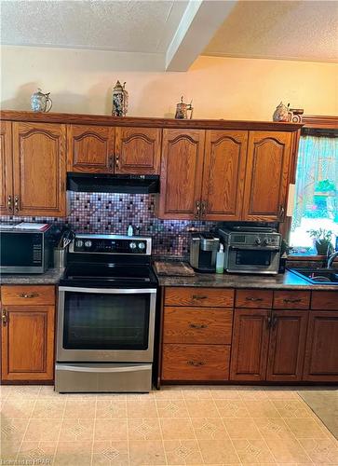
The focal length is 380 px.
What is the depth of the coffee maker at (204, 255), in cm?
309.0
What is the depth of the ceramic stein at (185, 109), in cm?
302.9
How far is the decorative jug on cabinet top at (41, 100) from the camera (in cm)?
288.1
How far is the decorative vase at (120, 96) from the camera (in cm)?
296.5
